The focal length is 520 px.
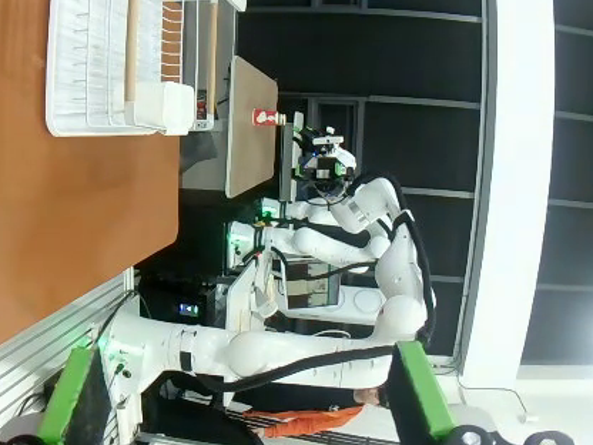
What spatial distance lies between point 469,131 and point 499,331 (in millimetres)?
1695

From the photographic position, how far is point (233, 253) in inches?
79.93

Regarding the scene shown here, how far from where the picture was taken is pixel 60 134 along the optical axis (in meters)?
0.672

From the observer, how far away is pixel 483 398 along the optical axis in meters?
4.041

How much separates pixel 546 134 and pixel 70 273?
12.823 ft

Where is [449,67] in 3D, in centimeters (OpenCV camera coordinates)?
(124.8, -122.5, 391.1)

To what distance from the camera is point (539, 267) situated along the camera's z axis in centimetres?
412.9

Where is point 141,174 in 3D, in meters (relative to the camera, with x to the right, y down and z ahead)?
(-0.311, -0.097, 1.008)

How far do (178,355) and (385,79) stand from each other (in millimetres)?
3364

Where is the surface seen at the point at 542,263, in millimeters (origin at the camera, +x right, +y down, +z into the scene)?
(2130, 352, 4124)

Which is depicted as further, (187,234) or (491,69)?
(491,69)

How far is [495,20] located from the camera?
3.643 metres

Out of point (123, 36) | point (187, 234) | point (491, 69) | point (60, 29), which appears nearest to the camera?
point (60, 29)

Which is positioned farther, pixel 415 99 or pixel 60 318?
pixel 415 99

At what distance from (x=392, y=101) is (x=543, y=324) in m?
2.380

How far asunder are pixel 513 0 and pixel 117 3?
12.092ft

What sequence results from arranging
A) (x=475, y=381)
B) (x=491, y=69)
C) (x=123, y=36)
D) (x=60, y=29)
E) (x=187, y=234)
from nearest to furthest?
(x=60, y=29), (x=123, y=36), (x=187, y=234), (x=491, y=69), (x=475, y=381)

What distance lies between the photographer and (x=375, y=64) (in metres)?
3.965

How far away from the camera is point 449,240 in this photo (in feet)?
13.868

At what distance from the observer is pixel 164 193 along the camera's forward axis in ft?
3.769

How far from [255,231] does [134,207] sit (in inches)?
48.66

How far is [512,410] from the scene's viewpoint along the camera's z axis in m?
3.832

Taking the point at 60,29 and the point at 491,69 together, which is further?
the point at 491,69
